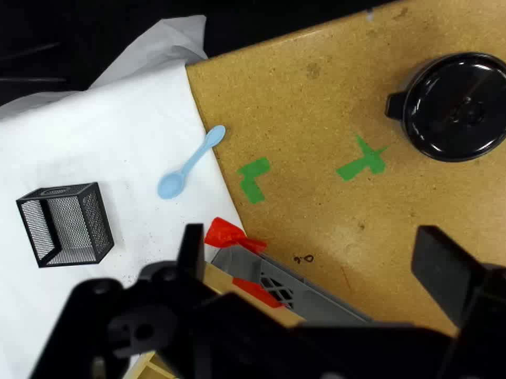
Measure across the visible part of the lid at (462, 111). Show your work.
True span ≈ 12.3 cm
Edges: (428, 64), (491, 149)
Span in pixels = √((491 - 428)² + (149 - 64)²) = 106 px
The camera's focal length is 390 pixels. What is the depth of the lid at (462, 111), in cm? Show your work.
Depth = focal length · true span / span in pixels = 390 · 12.3 / 106 = 45.3 cm
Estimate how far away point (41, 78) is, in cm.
133.9
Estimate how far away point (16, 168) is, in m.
0.613
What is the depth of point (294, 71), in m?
0.515
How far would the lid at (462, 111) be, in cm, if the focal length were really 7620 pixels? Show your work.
Depth = focal length · true span / span in pixels = 7620 · 12.3 / 106 = 884.2 cm
